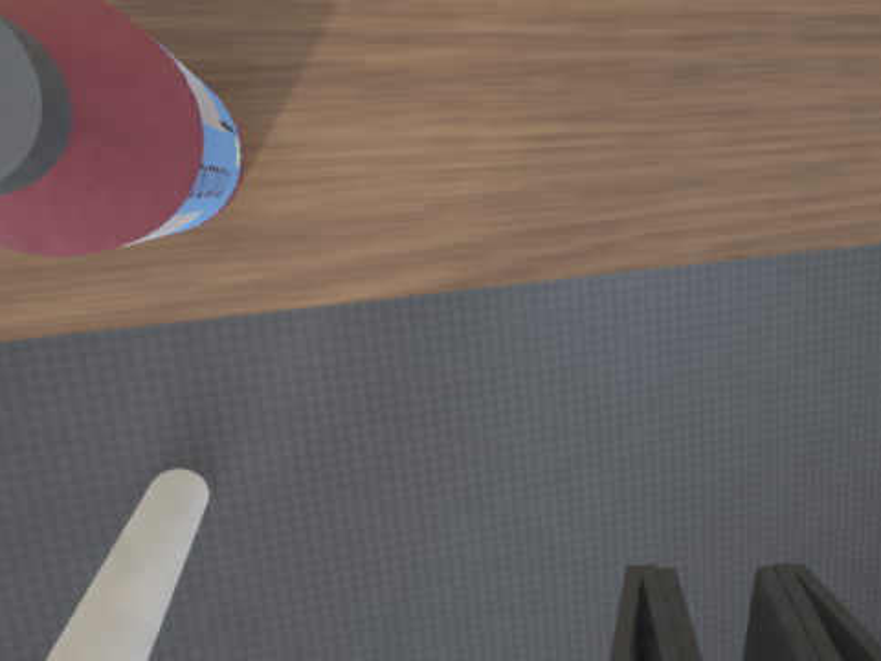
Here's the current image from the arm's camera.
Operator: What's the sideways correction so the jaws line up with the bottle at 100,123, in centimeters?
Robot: Left: 9.8 cm
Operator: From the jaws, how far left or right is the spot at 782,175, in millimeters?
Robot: Right: 95 mm
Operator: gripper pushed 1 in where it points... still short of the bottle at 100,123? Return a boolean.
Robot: True
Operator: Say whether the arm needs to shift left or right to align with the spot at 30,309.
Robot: Left
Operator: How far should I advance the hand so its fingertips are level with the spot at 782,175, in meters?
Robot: 0.254 m
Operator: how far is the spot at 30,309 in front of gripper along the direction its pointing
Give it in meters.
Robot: 0.166 m
